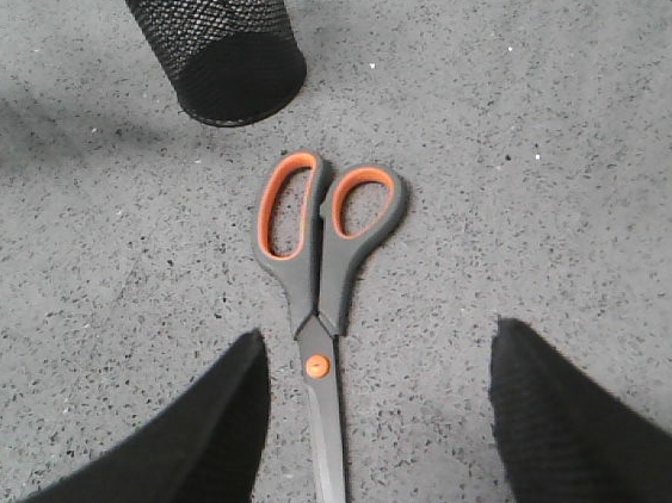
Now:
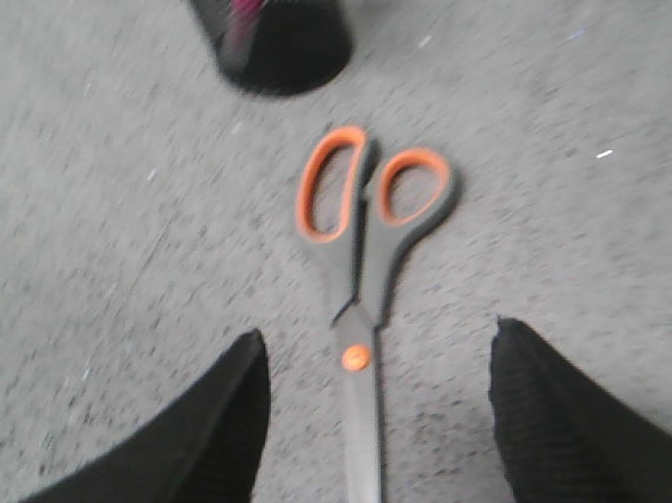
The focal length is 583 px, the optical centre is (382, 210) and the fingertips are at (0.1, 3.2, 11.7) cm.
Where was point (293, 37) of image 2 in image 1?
[248, 69]
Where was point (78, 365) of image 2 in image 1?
[58, 402]
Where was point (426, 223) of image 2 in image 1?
[378, 235]
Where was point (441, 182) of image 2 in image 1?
[390, 196]
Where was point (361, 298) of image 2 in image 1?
[320, 310]
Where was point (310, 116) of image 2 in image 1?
[268, 144]
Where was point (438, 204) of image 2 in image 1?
[388, 216]
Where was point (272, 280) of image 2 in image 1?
[238, 303]
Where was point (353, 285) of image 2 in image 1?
[313, 298]
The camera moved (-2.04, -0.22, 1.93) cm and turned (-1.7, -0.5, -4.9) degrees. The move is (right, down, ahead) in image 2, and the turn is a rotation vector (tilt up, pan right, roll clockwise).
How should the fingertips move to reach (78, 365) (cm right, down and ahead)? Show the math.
In image 1: (58, 402)
Lens distortion: small, but the point shifts too little to triangulate reliably
Depth by eye ≈ 25.4 cm
Right of the camera ≈ -13.1 cm
Down from the camera ≈ 6.7 cm
Offset = (right, down, depth) − fingertips = (-13.1, 6.7, 25.4) − (0.1, 3.2, 11.7) = (-13.2, 3.5, 13.7) cm
Would the fingertips close on that exact spot? no
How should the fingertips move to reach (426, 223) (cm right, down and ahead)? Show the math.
In image 1: (378, 235)
Lens distortion: small
Corrected for the turn = (378, 235) rotated by (1.7, 0.5, 4.9) degrees = (382, 217)
Parallax in x = 382 − 426 = -44 px
Pixels from centre = 382 − 382 = 0 px
Depth = (focal length × move right − pixels from centre × move ahead) / parallax = (583 × (-2.04) − 0 × 1.93) / (-44) = (-1189.32 − 0) / (-44) = -1189.32 / (-44) = 27.0 cm
Right of the camera = (x − centre x) × depth / focal length = (426 − 382) × 27.0 / 583 = 2.0 cm
Down from the camera = (y − centre y) × depth / focal length = (223 − 210) × 27.0 / 583 = 0.6 cm
Offset = (right, down, depth) − fingertips = (2.0, 0.6, 27.0) − (0.1, 3.2, 11.7) = (1.9, -2.6, 15.3) cm
Would the fingertips close on that exact spot? no
